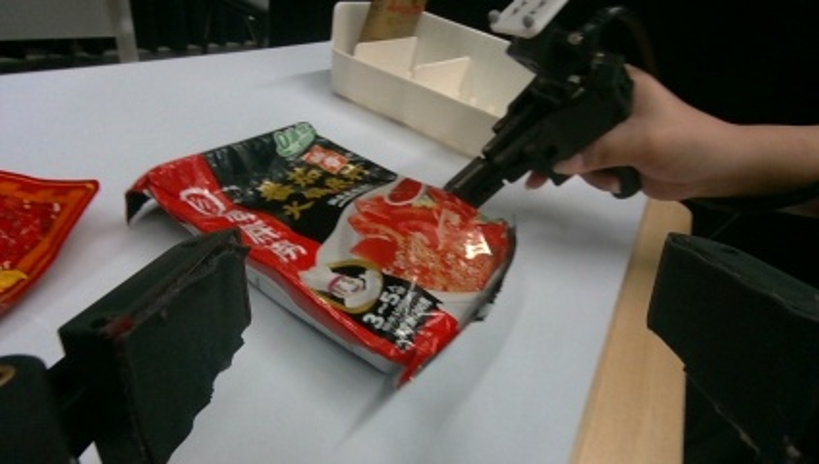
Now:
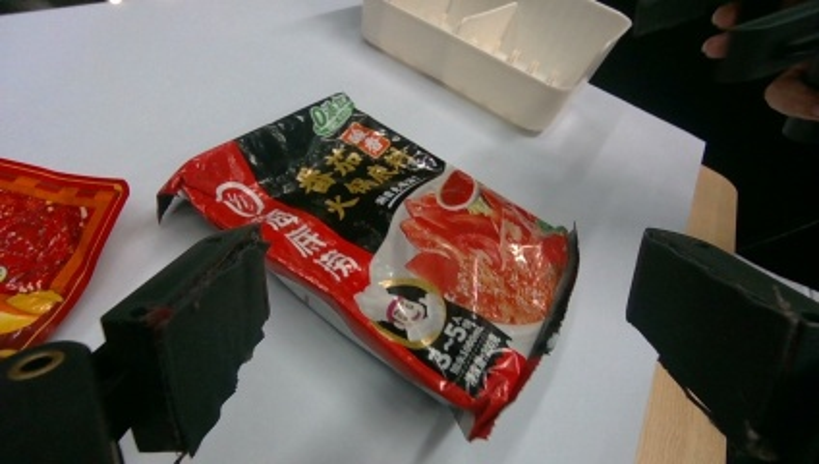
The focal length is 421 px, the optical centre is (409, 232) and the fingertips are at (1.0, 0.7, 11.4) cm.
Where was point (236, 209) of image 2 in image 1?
[198, 208]
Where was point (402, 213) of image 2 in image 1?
[351, 210]
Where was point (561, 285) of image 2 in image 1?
[499, 266]
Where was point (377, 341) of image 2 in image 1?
[317, 307]
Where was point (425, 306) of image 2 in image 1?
[365, 280]
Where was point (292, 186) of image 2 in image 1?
[254, 195]
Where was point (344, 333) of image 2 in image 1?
[292, 311]
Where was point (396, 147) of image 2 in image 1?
[353, 164]
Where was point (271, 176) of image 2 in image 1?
[234, 186]
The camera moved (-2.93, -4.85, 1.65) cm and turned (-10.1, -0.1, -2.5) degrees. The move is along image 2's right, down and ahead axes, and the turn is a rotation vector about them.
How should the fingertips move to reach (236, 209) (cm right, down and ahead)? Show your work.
Match in image 1: (198, 208)
Lens distortion: small
Without the rotation = (198, 208) rotated by (10.1, 0.1, 2.5) degrees = (196, 123)
Shift in y = 123 - 209 = -86 px
Pixels from centre = 123 - 232 = -109 px
Depth = (focal length · move down - pixels from centre · move ahead) / shift = (421 · (-4.85) - (-109) · 1.65) / (-86) = (-2041.85 - (-179.85)) / (-86) = -1862 / (-86) = 21.7 cm
Right of the camera = (x - centre x) · depth / focal length = (236 - 409) · 21.7 / 421 = -8.9 cm
Down from the camera = (y - centre y) · depth / focal length = (209 - 232) · 21.7 / 421 = -1.2 cm
Offset = (right, down, depth) - fingertips = (-8.9, -1.2, 21.7) - (1.0, 0.7, 11.4) = (-9.9, -1.9, 10.3) cm
Between the fingers? no
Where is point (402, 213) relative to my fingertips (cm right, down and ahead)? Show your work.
Match in image 1: (351, 210)
Lens distortion: small
Without the rotation = (351, 210) rotated by (10.1, 0.1, 2.5) degrees = (353, 132)
Shift in y = 132 - 213 = -81 px
Pixels from centre = 132 - 232 = -100 px
Depth = (focal length · move down - pixels from centre · move ahead) / shift = (421 · (-4.85) - (-100) · 1.65) / (-81) = (-2041.85 - (-165)) / (-81) = -1876.85 / (-81) = 23.2 cm
Right of the camera = (x - centre x) · depth / focal length = (402 - 409) · 23.2 / 421 = -0.4 cm
Down from the camera = (y - centre y) · depth / focal length = (213 - 232) · 23.2 / 421 = -1.0 cm
Offset = (right, down, depth) - fingertips = (-0.4, -1.0, 23.2) - (1.0, 0.7, 11.4) = (-1.4, -1.7, 11.8) cm
Between the fingers? no
